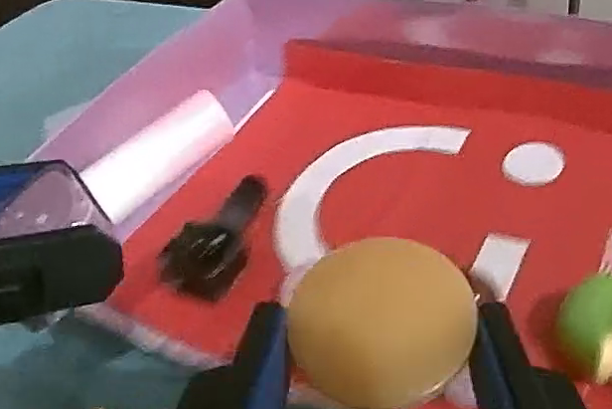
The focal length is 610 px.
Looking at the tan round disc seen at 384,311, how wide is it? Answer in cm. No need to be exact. Approximately 4 cm.
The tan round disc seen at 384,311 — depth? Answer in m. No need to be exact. Approximately 0.11 m.
